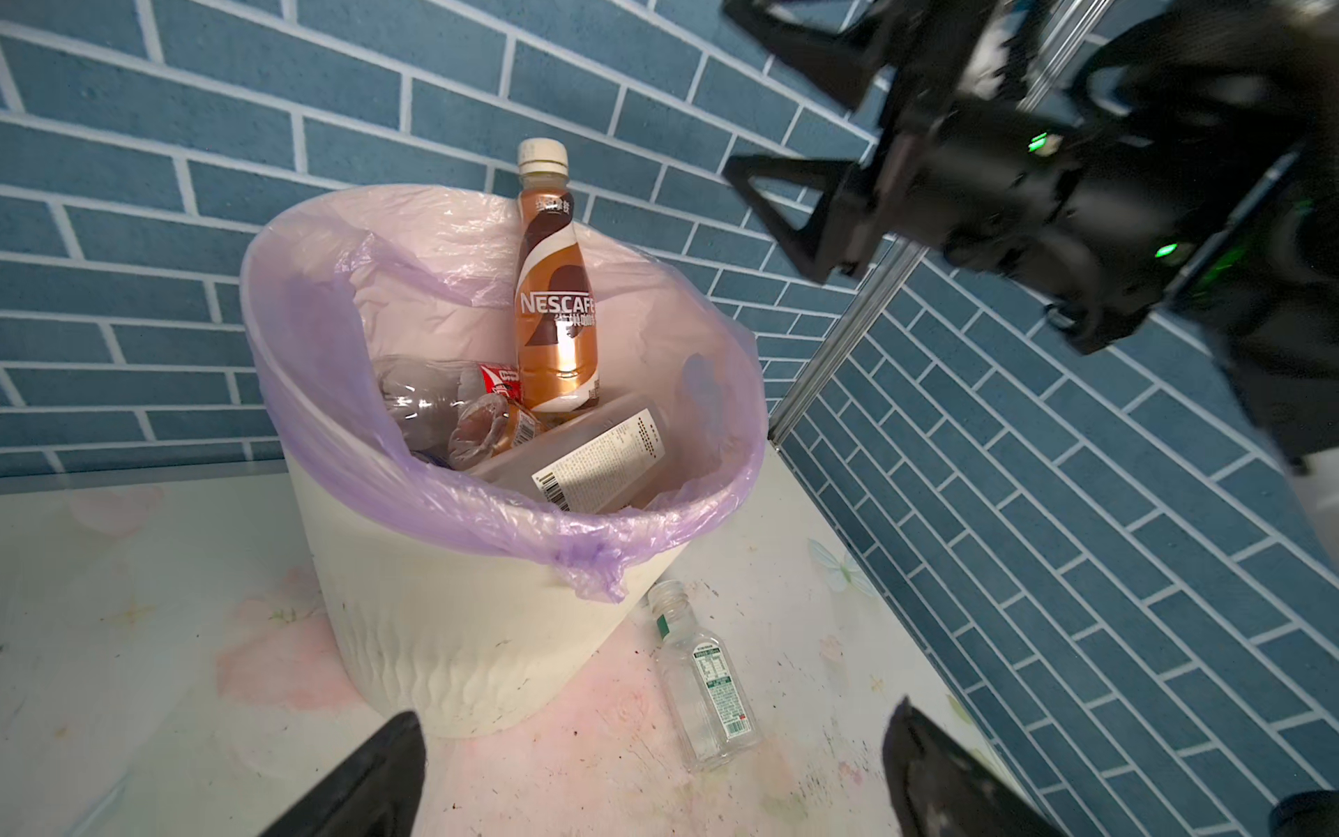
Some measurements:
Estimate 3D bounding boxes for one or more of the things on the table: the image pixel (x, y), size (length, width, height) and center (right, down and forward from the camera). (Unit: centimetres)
- clear glass bottle: [715, 718]; [16.9, 6.2, 6.2]; [1.4, 22.3, 44.4] cm

